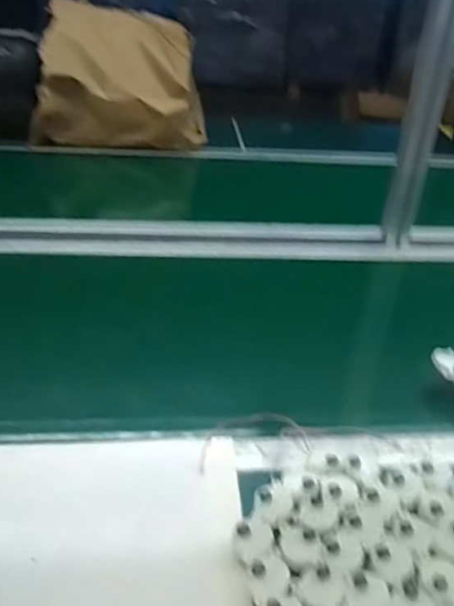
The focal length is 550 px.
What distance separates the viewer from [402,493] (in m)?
0.46

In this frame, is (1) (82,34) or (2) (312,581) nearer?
(2) (312,581)

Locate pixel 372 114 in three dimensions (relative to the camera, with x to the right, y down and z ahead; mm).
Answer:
(697, -898, 2616)

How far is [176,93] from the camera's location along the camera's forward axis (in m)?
1.23

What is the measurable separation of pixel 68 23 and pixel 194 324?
2.594ft

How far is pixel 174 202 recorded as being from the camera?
4.516 ft

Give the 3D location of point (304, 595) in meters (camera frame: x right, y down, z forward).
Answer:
(0.055, 0.209, 0.384)

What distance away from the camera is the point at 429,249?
920 millimetres

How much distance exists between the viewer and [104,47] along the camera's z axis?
1.23 metres

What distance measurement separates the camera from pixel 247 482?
495 mm

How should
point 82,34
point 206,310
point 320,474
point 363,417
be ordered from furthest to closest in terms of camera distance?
point 82,34 → point 363,417 → point 206,310 → point 320,474

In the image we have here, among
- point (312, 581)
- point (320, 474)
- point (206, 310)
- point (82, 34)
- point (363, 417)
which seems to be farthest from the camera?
point (82, 34)

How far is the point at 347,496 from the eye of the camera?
0.45 m

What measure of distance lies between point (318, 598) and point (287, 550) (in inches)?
1.70

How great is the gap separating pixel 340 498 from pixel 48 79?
3.462 ft

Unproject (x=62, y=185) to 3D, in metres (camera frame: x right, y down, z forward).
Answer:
(-0.381, -0.272, 1.294)

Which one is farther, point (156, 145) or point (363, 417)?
point (156, 145)

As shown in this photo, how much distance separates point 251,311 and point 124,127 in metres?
0.57

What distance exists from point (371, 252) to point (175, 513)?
2.010 feet

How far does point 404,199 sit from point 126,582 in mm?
713

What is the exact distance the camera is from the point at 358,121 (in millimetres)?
2694

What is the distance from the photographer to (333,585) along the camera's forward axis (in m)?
0.39

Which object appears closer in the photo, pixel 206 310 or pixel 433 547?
pixel 433 547
